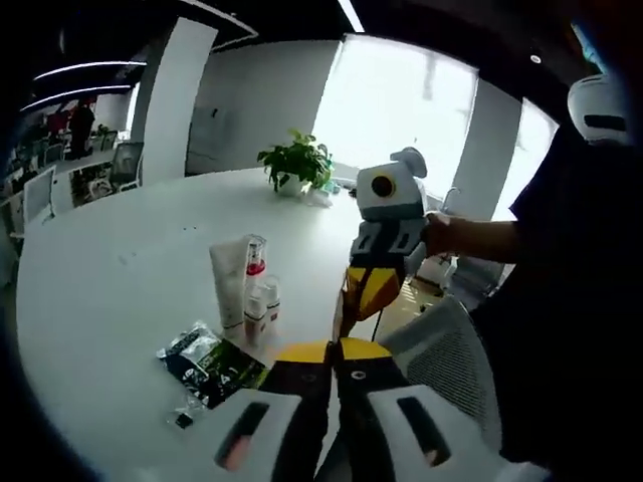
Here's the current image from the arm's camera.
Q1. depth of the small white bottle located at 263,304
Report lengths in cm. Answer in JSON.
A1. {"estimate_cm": 29}

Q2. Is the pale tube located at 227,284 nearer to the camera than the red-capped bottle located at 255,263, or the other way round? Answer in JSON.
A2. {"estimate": "pale tube"}

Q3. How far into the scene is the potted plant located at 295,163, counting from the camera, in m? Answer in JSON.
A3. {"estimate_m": 0.98}

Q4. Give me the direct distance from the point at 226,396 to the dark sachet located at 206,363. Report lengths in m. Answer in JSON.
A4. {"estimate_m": 0.06}

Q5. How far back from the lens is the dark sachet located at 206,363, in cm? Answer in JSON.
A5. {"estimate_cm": 25}

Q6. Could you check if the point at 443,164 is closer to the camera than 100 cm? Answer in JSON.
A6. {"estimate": false}

